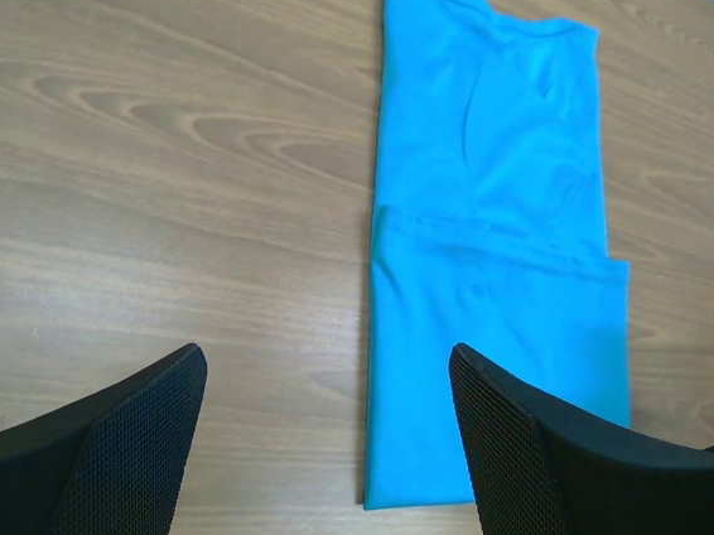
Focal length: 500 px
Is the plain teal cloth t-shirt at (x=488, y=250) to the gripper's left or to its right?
right

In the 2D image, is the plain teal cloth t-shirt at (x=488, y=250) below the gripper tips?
no

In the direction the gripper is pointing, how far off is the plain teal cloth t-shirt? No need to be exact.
approximately 17cm

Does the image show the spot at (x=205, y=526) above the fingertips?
no

